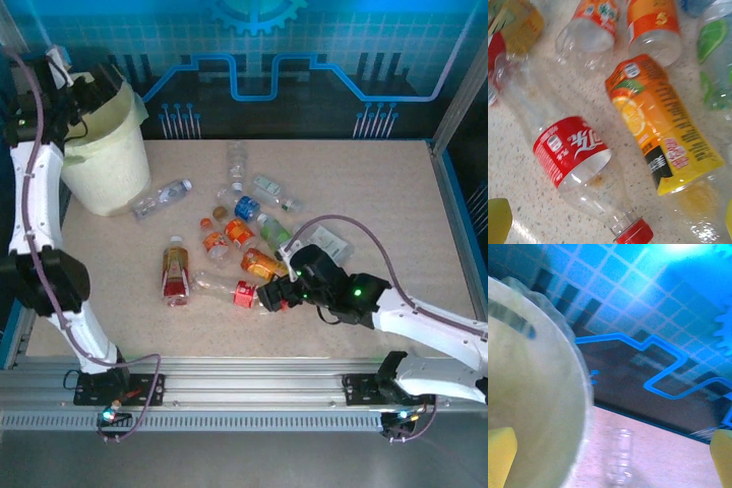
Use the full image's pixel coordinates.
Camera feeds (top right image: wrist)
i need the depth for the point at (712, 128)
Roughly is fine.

9 inches.

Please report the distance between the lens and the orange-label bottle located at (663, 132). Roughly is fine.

7 inches.

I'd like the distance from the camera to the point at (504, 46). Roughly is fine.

10 inches.

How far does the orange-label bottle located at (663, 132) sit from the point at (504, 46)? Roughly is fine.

8 inches.

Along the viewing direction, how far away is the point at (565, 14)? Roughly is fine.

13 inches.

